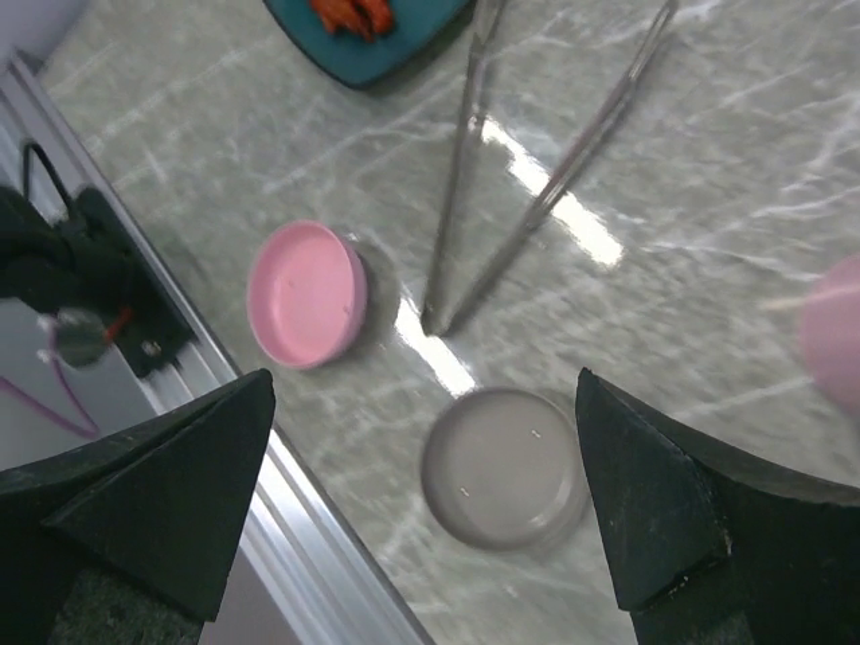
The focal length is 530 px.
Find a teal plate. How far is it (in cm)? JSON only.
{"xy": [354, 61], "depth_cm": 41.5}
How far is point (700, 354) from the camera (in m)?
0.34
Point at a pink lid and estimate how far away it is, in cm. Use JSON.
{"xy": [309, 281], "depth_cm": 43.0}
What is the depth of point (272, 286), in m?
0.44
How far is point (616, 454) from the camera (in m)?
0.12
